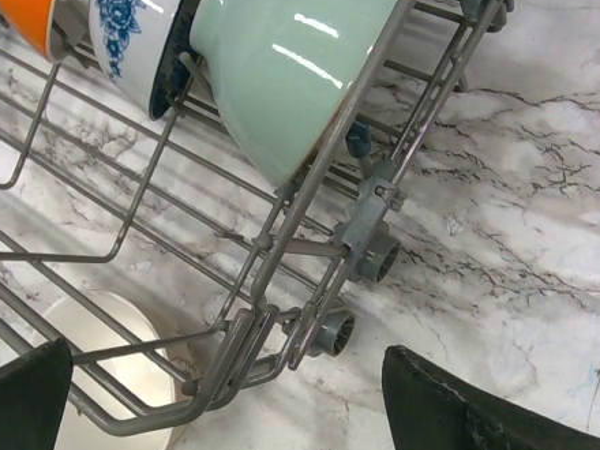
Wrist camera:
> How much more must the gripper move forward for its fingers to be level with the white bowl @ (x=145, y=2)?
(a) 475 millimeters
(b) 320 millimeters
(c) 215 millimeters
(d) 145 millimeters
(d) 145 millimeters
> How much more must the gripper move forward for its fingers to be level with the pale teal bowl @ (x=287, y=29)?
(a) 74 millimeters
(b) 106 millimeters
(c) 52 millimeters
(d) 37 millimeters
(b) 106 millimeters
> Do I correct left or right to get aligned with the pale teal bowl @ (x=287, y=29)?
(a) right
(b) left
(a) right
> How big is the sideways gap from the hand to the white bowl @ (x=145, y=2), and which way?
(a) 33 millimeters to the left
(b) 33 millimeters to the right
(a) 33 millimeters to the left
